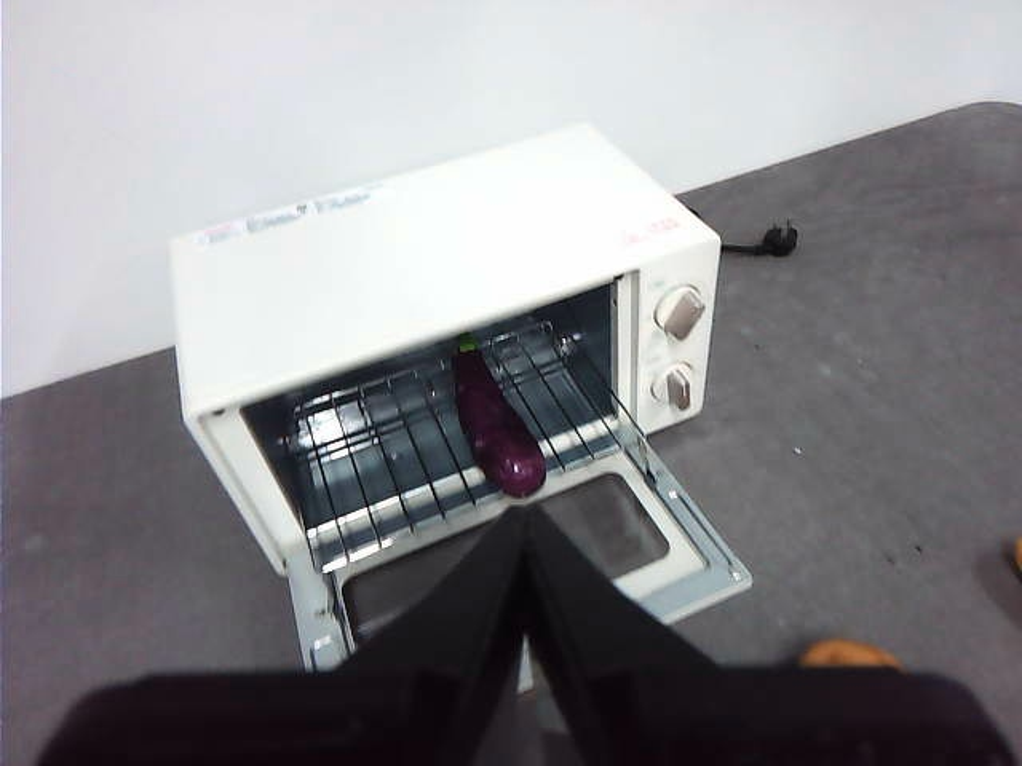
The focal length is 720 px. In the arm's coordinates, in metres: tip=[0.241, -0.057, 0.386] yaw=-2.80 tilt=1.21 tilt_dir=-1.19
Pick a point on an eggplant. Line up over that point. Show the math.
Eggplant: pixel (499, 436)
Going straight down, the gripper lands: below the picture
Error right in the picture ≈ -0.044 m
Error up in the picture ≈ 0.274 m
Picture right, in the arm's axes = (cos(yaw), sin(yaw)) = (cos(-2.80), sin(-2.80)) = (-0.942, -0.335)
Picture up, in the arm's axes = (-sin(yaw), cos(yaw)) = (0.335, -0.942)
Move = error right * picture right + error up * picture up = -0.044 * (-0.942, -0.335) + 0.274 * (0.335, -0.942) = (0.133, -0.243) m
Goal = tip + move = (0.241, -0.057) + (0.133, -0.243) = (0.374, -0.300) m
Distance to move = sqrt(0.133^2 + (-0.243)^2) = 0.277 m
Lined up before the move (within 0.02 m)? 0.277 >= 0.02, so no
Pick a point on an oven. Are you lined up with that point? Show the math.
Oven: pixel (433, 257)
Going straight down, the gripper lands: below the picture
Error right in the picture ≈ -0.079 m
Error up in the picture ≈ 0.362 m
Picture right, in the arm's axes = (cos(yaw), sin(yaw)) = (cos(-2.80), sin(-2.80)) = (-0.942, -0.335)
Picture up, in the arm's axes = (-sin(yaw), cos(yaw)) = (0.335, -0.942)
Move = error right * picture right + error up * picture up = -0.079 * (-0.942, -0.335) + 0.362 * (0.335, -0.942) = (0.196, -0.315) m
Goal = tip + move = (0.241, -0.057) + (0.196, -0.315) = (0.437, -0.372) m
Distance to move = sqrt(0.196^2 + (-0.315)^2) = 0.371 m
Lined up (within 0.02 m)? 0.371 >= 0.02, so no
